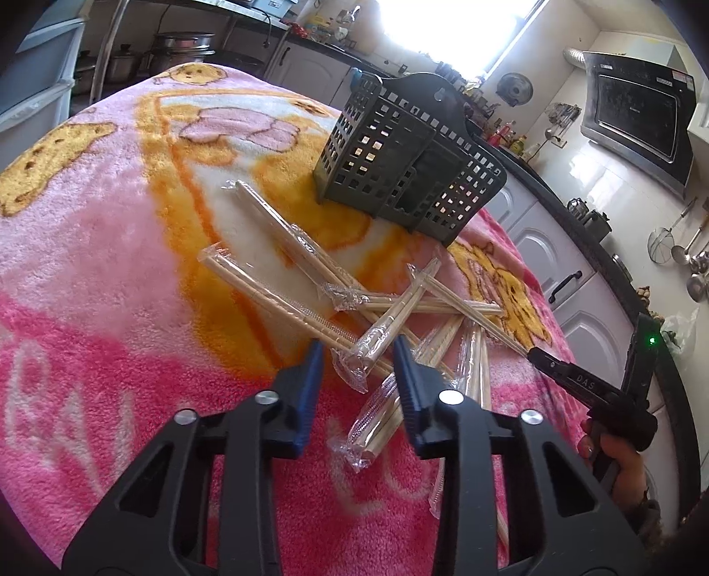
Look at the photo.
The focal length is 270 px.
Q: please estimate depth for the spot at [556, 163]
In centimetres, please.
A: The spot at [556, 163] sits 132.8 cm from the camera.
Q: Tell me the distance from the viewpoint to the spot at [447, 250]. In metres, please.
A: The camera sees the spot at [447, 250] at a depth of 0.314 m.
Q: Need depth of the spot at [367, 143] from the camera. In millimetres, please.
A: Looking through the camera, the spot at [367, 143] is about 205 mm away.
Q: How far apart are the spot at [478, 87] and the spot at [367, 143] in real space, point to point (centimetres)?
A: The spot at [478, 87] and the spot at [367, 143] sit about 206.7 cm from each other.
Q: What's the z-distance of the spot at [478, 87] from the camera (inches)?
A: Along the camera's viewing axis, the spot at [478, 87] is 58.6 in out.
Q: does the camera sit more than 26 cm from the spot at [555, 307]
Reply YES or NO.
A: YES
